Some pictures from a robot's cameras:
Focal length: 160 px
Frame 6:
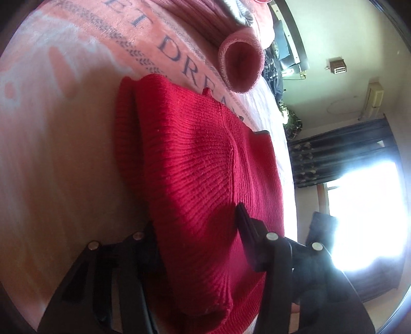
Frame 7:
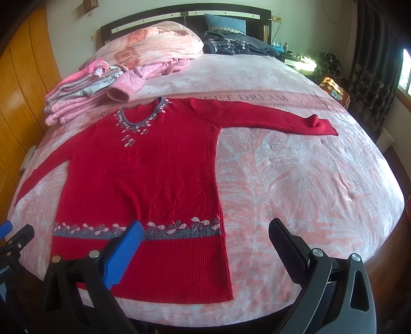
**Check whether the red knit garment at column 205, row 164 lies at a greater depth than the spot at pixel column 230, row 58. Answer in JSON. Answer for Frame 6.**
{"estimate": false}

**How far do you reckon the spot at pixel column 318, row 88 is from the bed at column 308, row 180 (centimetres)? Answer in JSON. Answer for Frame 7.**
{"estimate_cm": 79.1}

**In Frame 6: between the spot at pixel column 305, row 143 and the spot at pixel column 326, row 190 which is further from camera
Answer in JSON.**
{"estimate": "spot at pixel column 305, row 143"}

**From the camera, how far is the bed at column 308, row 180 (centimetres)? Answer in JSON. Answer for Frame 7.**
{"estimate_cm": 29.5}

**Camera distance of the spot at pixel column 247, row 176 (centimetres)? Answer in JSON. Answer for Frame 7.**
{"estimate_cm": 30.9}

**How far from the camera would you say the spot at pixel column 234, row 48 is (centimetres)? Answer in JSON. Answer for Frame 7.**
{"estimate_cm": 100.5}

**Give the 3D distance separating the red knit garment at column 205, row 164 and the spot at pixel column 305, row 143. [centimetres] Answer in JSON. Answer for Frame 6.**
{"estimate_cm": 314.0}

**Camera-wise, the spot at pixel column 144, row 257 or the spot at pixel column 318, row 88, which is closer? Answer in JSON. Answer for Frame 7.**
{"estimate": "spot at pixel column 144, row 257"}

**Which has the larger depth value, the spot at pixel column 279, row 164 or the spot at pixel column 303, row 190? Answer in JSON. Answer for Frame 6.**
{"estimate": "spot at pixel column 303, row 190"}

